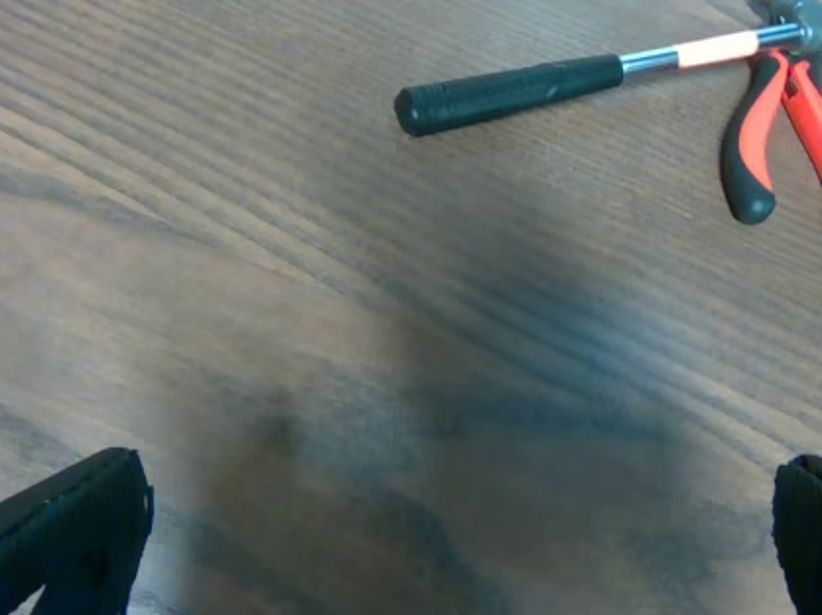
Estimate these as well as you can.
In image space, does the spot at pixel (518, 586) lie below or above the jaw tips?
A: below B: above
A: below
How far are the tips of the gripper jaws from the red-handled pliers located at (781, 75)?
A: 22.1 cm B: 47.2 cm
A: 22.1 cm
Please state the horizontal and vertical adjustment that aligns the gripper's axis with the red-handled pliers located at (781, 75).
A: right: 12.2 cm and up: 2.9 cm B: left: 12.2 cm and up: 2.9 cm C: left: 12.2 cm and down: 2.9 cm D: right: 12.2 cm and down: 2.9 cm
A: right: 12.2 cm and up: 2.9 cm
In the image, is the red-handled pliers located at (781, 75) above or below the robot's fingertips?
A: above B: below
A: above
